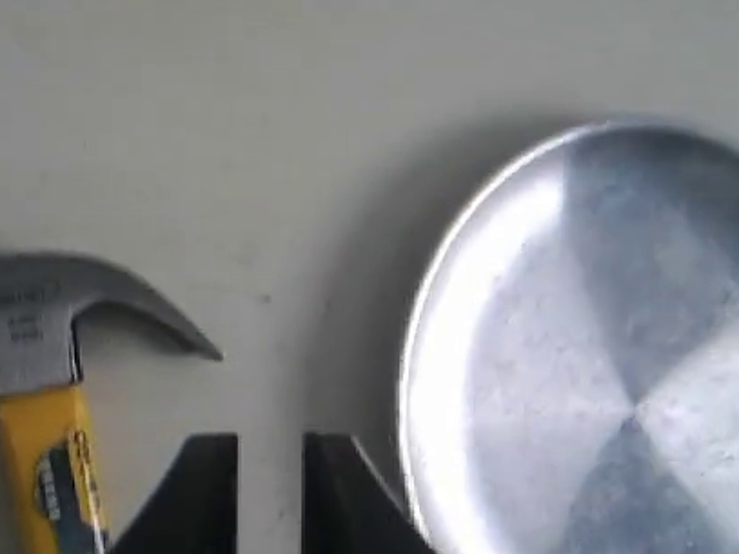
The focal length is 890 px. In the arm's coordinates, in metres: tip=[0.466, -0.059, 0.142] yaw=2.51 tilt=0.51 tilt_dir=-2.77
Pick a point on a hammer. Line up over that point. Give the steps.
Hammer: at (11, 309)
Spot straight below the gripper: (120, 397)
Gap right in the image ≈ -0.033 m
Gap up in the image ≈ 0.027 m
Image right, in the arm's axes = (cos(yaw), sin(yaw)) = (cos(2.51), sin(2.51)) = (-0.807, 0.590)
Image up, in the arm's axes = (-sin(yaw), cos(yaw)) = (-0.590, -0.807)
Move = gap right · image right + gap up · image up = -0.033 · (-0.807, 0.590) + 0.027 · (-0.590, -0.807) = (0.011, -0.041) m
Target = tip + move = (0.466, -0.059) + (0.011, -0.041) = (0.477, -0.100) m
Length of the move = √(0.011² + (-0.041)²) = 0.042 m
Lined up before moving (within 0.02 m)? 0.042 ≥ 0.02, so no
